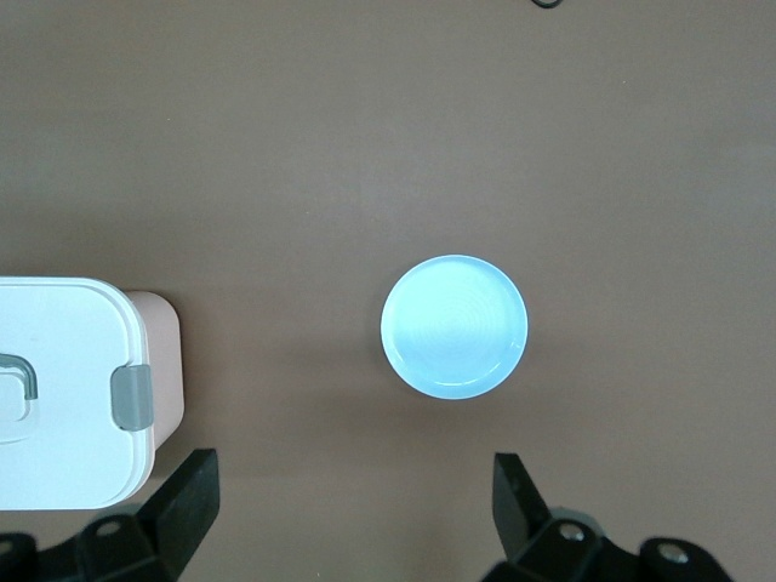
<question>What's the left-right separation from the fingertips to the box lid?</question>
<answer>306 mm to the left</answer>
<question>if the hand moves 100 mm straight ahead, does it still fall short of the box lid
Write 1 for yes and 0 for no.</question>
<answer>1</answer>
